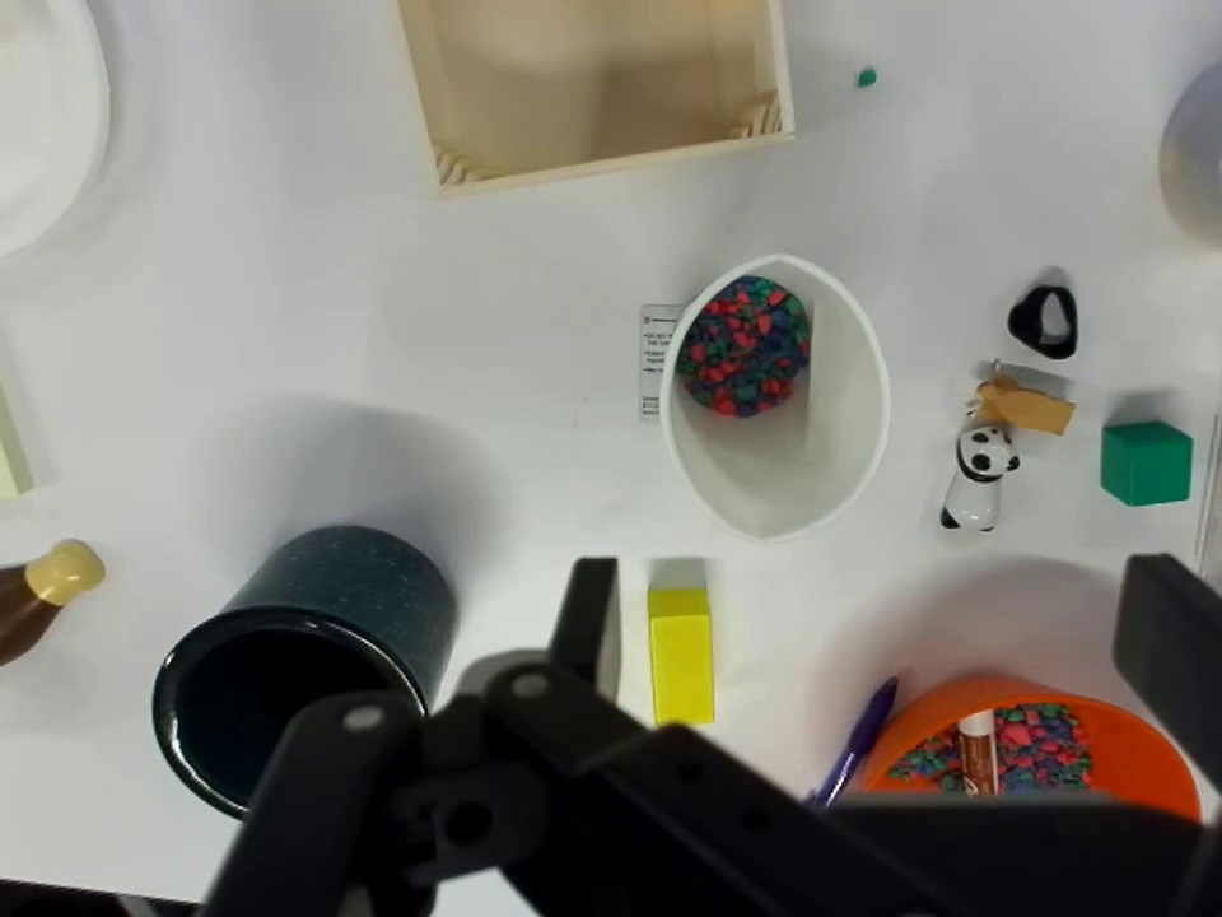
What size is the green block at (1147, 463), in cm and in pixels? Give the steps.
Physical span ~ 3.8 cm
Edges: (1147, 423), (1147, 504)
Span in the image = 504 - 423 = 81 px
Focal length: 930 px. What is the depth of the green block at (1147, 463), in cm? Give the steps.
Distance from the camera = focal length * physical span / span in the image = 930 * 3.8 / 81 = 43.6 cm
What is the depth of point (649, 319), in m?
0.416
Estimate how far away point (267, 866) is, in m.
0.085
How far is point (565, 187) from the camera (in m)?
0.395
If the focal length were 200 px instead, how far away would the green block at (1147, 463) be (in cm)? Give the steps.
Distance from the camera = focal length * physical span / span in the image = 200 * 3.8 / 81 = 9.4 cm
